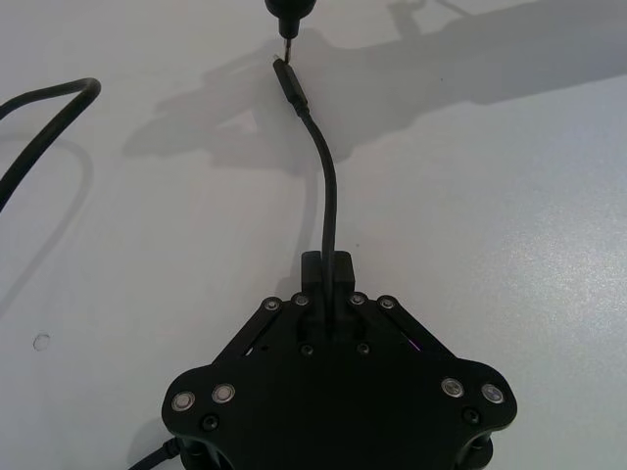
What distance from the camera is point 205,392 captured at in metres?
0.100

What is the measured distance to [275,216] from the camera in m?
0.186

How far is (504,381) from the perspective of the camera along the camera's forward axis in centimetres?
10.3

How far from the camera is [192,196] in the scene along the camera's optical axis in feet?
0.631

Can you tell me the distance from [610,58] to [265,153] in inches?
9.10

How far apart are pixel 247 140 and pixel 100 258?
0.308ft

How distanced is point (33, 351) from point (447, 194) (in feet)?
0.658

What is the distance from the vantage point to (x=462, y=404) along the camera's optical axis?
97 mm

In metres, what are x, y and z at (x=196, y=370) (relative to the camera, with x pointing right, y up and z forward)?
(-0.033, -0.039, 0.107)

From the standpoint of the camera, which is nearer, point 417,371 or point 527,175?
point 417,371

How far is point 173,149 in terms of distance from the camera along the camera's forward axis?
0.206 metres

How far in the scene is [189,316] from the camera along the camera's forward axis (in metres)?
0.167

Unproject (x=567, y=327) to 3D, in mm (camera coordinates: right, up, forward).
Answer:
(108, -42, 164)

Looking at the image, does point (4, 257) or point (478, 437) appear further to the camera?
point (4, 257)

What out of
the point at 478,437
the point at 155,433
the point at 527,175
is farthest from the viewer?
the point at 527,175

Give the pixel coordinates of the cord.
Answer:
(328, 196)

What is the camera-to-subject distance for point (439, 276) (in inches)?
6.66

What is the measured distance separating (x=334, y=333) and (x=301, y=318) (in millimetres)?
14
